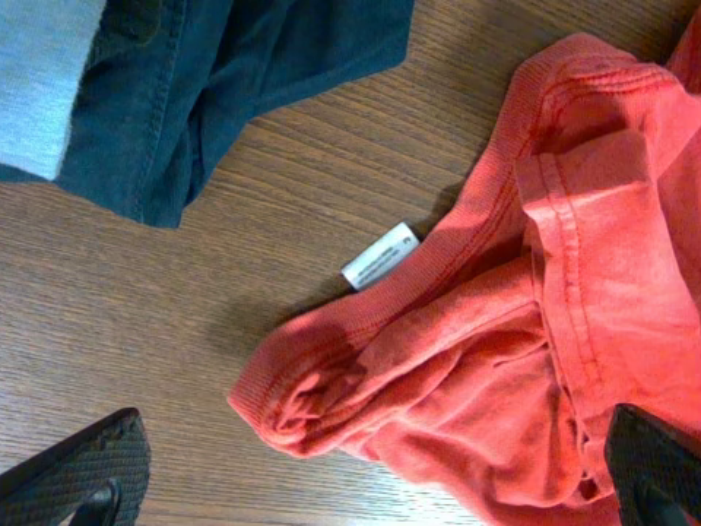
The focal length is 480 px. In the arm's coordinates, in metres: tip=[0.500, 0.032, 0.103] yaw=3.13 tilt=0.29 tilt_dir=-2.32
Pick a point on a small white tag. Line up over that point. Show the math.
Small white tag: pixel (365, 271)
Going straight down, the gripper lands at: (329, 282)
Gap right in the image ≈ 0.015 m
Gap up in the image ≈ 0.005 m
Image right, in the arm's axes = (cos(yaw), sin(yaw)) = (cos(3.13), sin(3.13)) = (-1.000, 0.012)
Image up, in the arm's axes = (-sin(yaw), cos(yaw)) = (-0.012, -1.000)
Move = gap right × image right + gap up × image up = 0.015 × (-1.000, 0.012) + 0.005 × (-0.012, -1.000) = (-0.015, -0.005) m
Target = tip + move = (0.500, 0.032) + (-0.015, -0.005) = (0.485, 0.027) m
Distance to move = √((-0.015)² + (-0.005)²) = 0.016 m
Lined up before the move (within 0.02 m)? 0.016 < 0.02, so yes
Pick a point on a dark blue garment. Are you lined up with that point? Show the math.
Dark blue garment: pixel (238, 57)
Going straight down, the gripper lands at: (329, 282)
Gap right in the image ≈ -0.029 m
Gap up in the image ≈ 0.082 m
Image right, in the arm's axes = (cos(yaw), sin(yaw)) = (cos(3.13), sin(3.13)) = (-1.000, 0.012)
Image up, in the arm's axes = (-sin(yaw), cos(yaw)) = (-0.012, -1.000)
Move = gap right × image right + gap up × image up = -0.029 × (-1.000, 0.012) + 0.082 × (-0.012, -1.000) = (0.028, -0.082) m
Target = tip + move = (0.500, 0.032) + (0.028, -0.082) = (0.528, -0.050) m
Distance to move = √(0.028² + (-0.082)²) = 0.087 m
Lined up (within 0.02 m)? 0.087 ≥ 0.02, so no
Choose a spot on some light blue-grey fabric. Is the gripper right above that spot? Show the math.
Light blue-grey fabric: pixel (2, 50)
Going straight down, the gripper lands at: (329, 282)
Gap right in the image ≈ -0.073 m
Gap up in the image ≈ 0.075 m
Image right, in the arm's axes = (cos(yaw), sin(yaw)) = (cos(3.13), sin(3.13)) = (-1.000, 0.012)
Image up, in the arm's axes = (-sin(yaw), cos(yaw)) = (-0.012, -1.000)
Move = gap right × image right + gap up × image up = -0.073 × (-1.000, 0.012) + 0.075 × (-0.012, -1.000) = (0.072, -0.076) m
Target = tip + move = (0.500, 0.032) + (0.072, -0.076) = (0.572, -0.044) m
Distance to move = √(0.072² + (-0.076)²) = 0.105 m
Lined up (within 0.02 m)? 0.105 ≥ 0.02, so no
